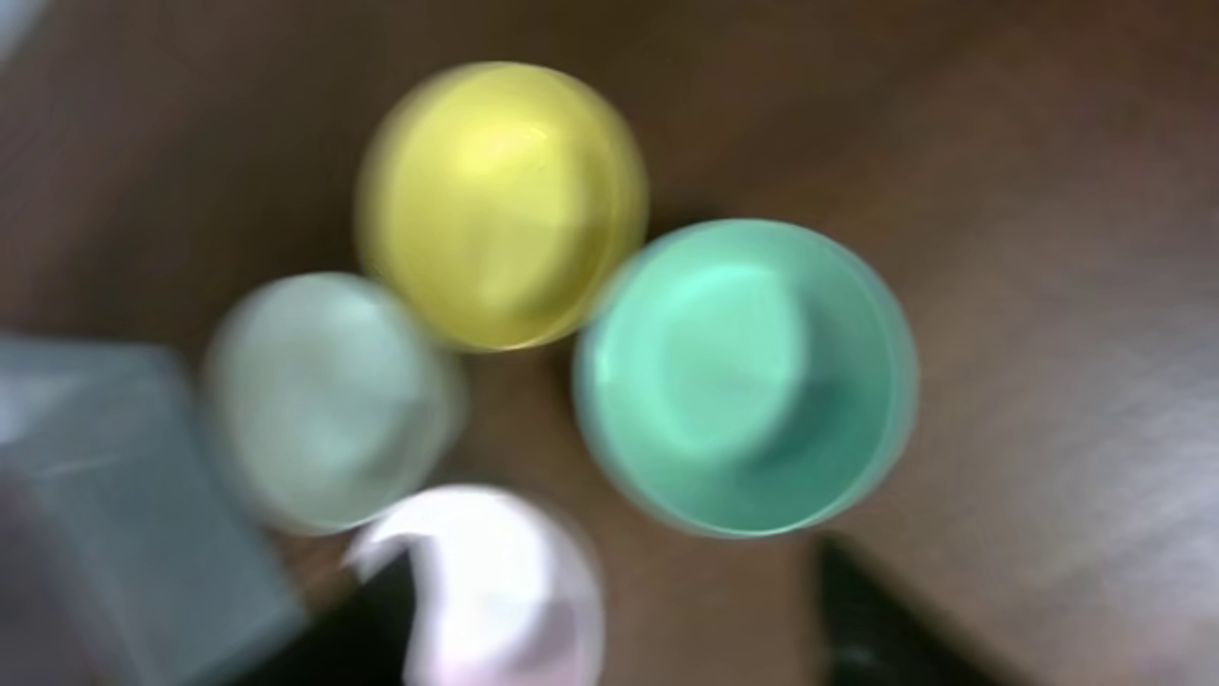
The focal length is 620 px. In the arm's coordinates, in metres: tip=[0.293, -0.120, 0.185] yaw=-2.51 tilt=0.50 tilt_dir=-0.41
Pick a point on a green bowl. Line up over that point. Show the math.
Green bowl: pixel (747, 359)
Spot straight below the gripper: (716, 418)
Gap right in the picture ≈ 0.013 m
Gap up in the picture ≈ 0.026 m
Picture right, in the arm's axes = (cos(yaw), sin(yaw)) = (cos(-2.51), sin(-2.51)) = (-0.807, -0.590)
Picture up, in the arm's axes = (-sin(yaw), cos(yaw)) = (0.590, -0.807)
Move = gap right × picture right + gap up × picture up = 0.013 × (-0.807, -0.590) + 0.026 × (0.590, -0.807) = (0.005, -0.029) m
New position = tip + move = (0.293, -0.120) + (0.005, -0.029) = (0.298, -0.149) m
Length of the move = √(0.005² + (-0.029)²) = 0.029 m
Lined up already (within 0.02 m)? 0.029 ≥ 0.02, so no
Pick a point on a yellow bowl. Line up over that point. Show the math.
Yellow bowl: pixel (501, 202)
Spot straight below the gripper: (716, 418)
Gap right in the picture ≈ -0.104 m
Gap up in the picture ≈ 0.101 m
Picture right, in the arm's axes = (cos(yaw), sin(yaw)) = (cos(-2.51), sin(-2.51)) = (-0.807, -0.590)
Picture up, in the arm's axes = (-sin(yaw), cos(yaw)) = (0.590, -0.807)
Move = gap right × picture right + gap up × picture up = -0.104 × (-0.807, -0.590) + 0.101 × (0.590, -0.807) = (0.144, -0.020) m
New position = tip + move = (0.293, -0.120) + (0.144, -0.020) = (0.437, -0.140) m
Length of the move = √(0.144² + (-0.020)²) = 0.145 m
Lined up already (within 0.02 m)? 0.145 ≥ 0.02, so no
